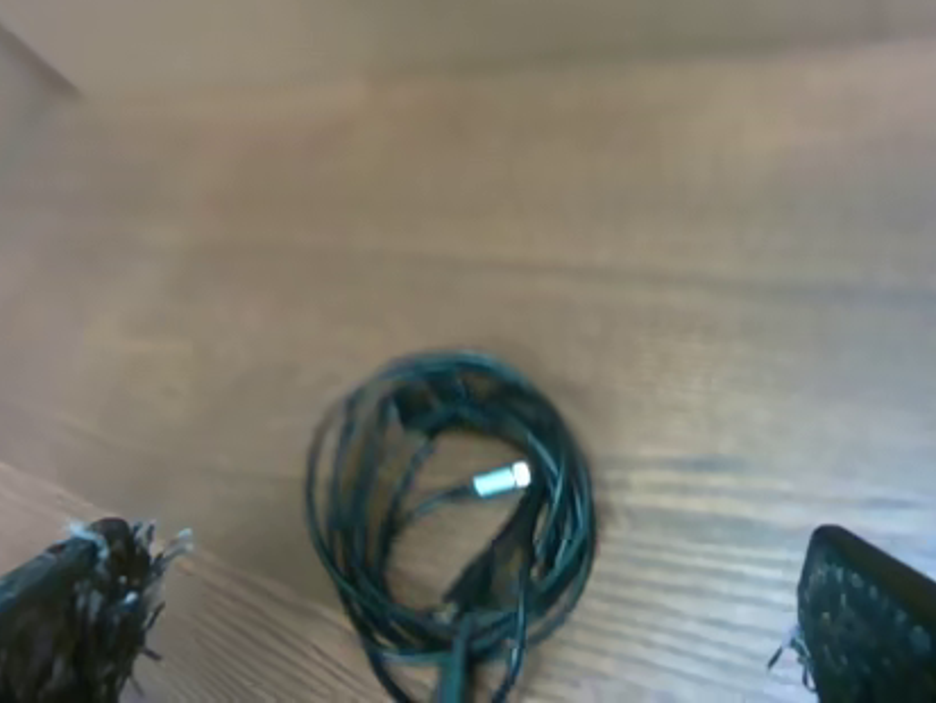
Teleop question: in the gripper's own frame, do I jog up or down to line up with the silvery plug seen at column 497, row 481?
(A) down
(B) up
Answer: (A) down
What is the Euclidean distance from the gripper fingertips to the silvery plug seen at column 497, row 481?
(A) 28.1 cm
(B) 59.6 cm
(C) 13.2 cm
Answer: (A) 28.1 cm
